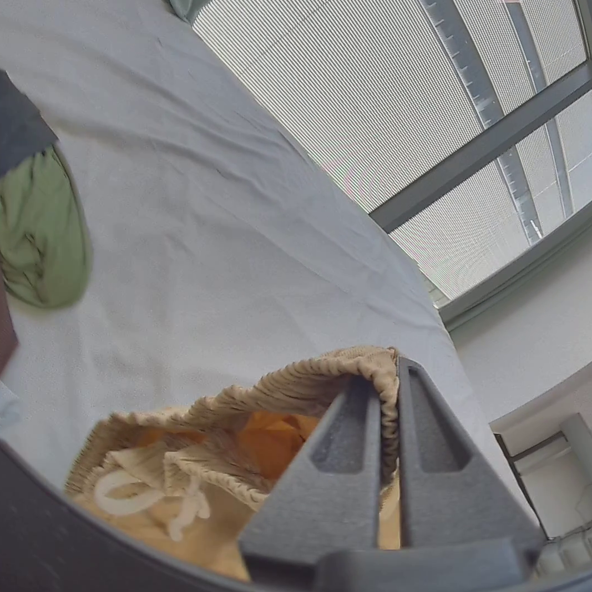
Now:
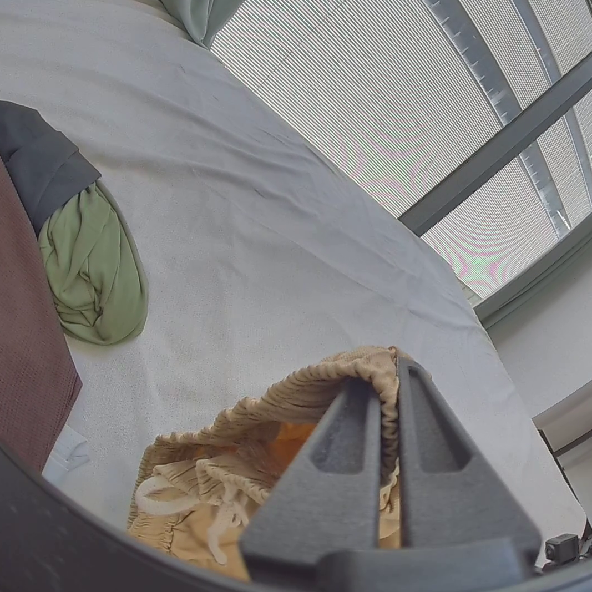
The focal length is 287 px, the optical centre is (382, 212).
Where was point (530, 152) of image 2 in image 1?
[509, 160]
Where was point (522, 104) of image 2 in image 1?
[505, 111]
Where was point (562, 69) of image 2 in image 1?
[548, 82]
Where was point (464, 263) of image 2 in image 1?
[429, 263]
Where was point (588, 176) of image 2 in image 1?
[565, 188]
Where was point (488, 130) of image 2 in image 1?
[469, 133]
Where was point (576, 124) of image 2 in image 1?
[557, 136]
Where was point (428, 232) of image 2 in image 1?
[395, 230]
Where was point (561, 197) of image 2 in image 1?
[536, 207]
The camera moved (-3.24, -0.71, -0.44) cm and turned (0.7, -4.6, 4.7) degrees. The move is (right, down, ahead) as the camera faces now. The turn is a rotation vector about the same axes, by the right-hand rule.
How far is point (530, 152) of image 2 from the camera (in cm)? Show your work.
Same point in image 1: (509, 160)
Lens distortion: too large to triangulate
Depth ≈ 148.0 cm
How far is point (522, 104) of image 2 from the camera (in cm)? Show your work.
Same point in image 1: (505, 111)
Lens distortion: too large to triangulate
Depth ≈ 143.7 cm
